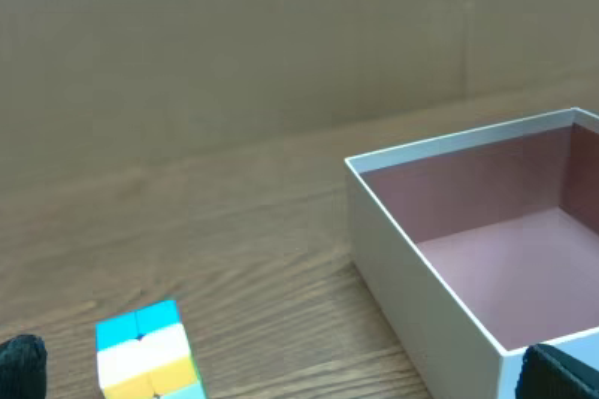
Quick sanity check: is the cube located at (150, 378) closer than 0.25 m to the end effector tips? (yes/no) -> yes
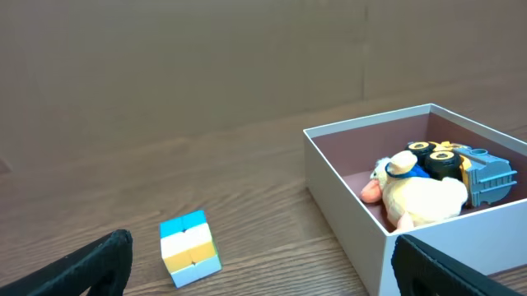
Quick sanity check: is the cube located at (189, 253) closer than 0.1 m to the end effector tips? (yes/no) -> no
